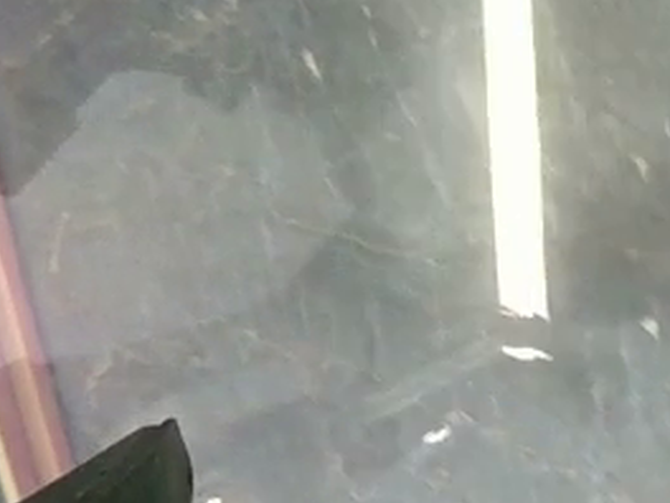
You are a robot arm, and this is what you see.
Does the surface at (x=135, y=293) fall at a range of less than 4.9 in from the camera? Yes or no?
no
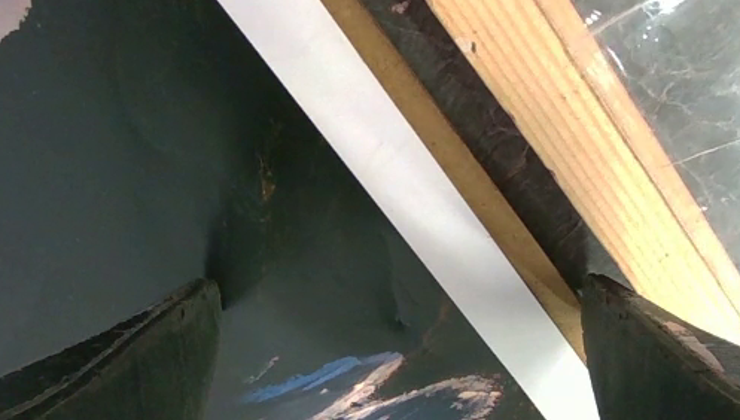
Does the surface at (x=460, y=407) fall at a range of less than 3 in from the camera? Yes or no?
no
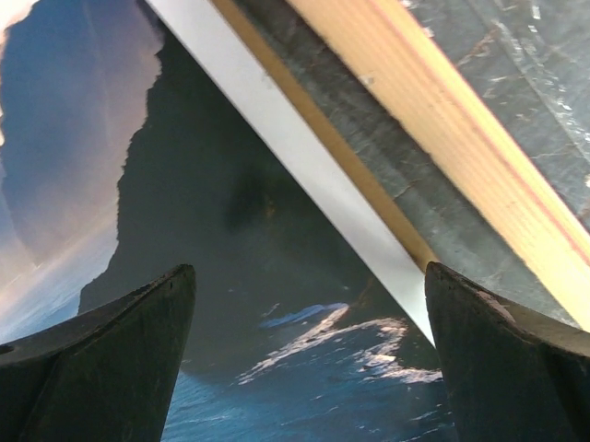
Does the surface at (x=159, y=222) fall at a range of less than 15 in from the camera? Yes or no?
yes
